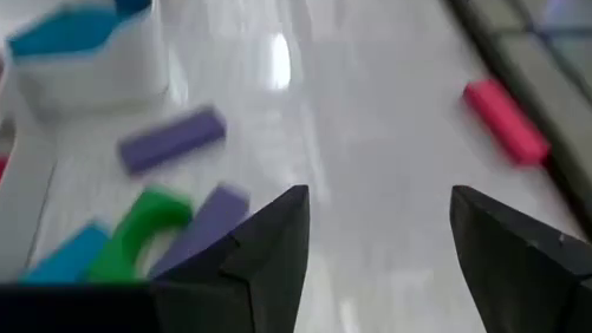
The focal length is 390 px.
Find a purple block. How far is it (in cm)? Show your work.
Pixel: (169, 141)
Edges: (122, 160), (222, 120)
Span in pixels = sqrt((222 - 122)^2 + (160 - 120)^2) = 108 px
True span: about 7.5 cm
Distance = focal length * true span / span in pixels = 390 * 7.5 / 108 = 27.1 cm
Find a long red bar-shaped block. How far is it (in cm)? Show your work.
Pixel: (487, 98)
Edges: (476, 82), (539, 163)
Span in pixels = sqrt((539 - 476)^2 + (163 - 82)^2) = 103 px
True span: about 9.3 cm
Distance = focal length * true span / span in pixels = 390 * 9.3 / 103 = 35.2 cm
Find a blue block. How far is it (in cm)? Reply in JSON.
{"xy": [62, 269], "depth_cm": 21.8}
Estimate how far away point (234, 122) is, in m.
0.322
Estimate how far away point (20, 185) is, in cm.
22.8
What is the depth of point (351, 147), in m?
0.322
